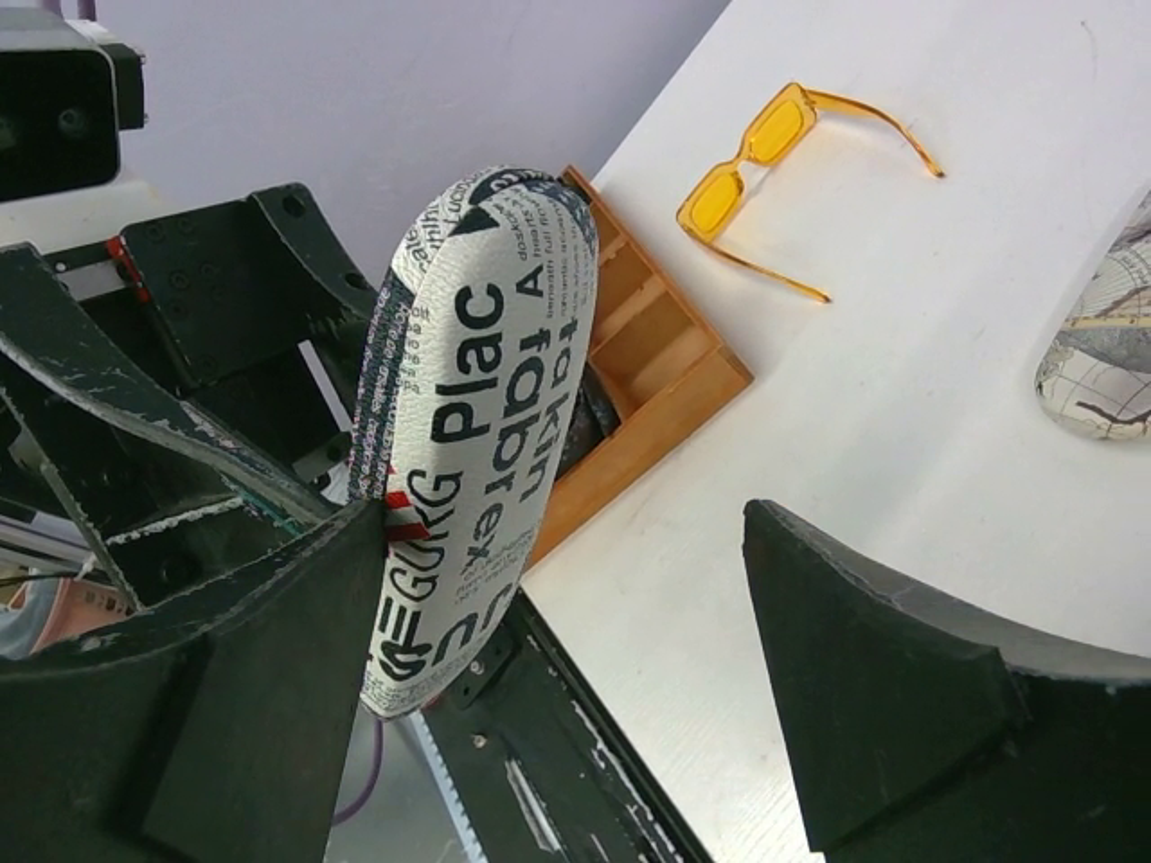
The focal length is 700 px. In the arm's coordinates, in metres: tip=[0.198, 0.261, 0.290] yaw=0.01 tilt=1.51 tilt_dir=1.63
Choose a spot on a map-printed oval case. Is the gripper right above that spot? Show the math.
Map-printed oval case: pixel (481, 322)
Where the gripper would land: (940, 733)
Error right in the image ≈ 0.014 m, after correcting for the viewing angle (in raw pixels, the point is left of the landing spot)
Error up in the image ≈ 0.015 m
Image right, in the arm's axes = (cos(yaw), sin(yaw)) = (cos(0.01), sin(0.01)) = (1.000, 0.010)
Image up, in the arm's axes = (-sin(yaw), cos(yaw)) = (-0.010, 1.000)
Move = error right * image right + error up * image up = 0.014 * (1.000, 0.010) + 0.015 * (-0.010, 1.000) = (0.014, 0.015) m
Target = tip + move = (0.198, 0.261) + (0.014, 0.015) = (0.212, 0.276) m
Distance to move = sqrt(0.014^2 + 0.015^2) = 0.021 m
Lined up (within 0.02 m)? 0.021 >= 0.02, so no
